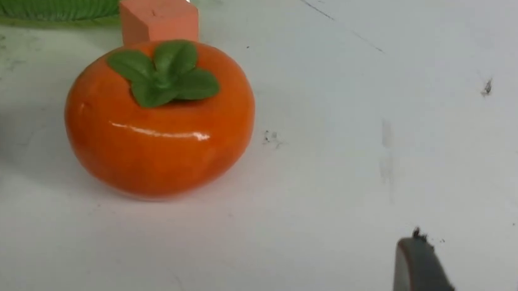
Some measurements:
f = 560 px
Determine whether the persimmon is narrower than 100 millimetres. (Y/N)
Y
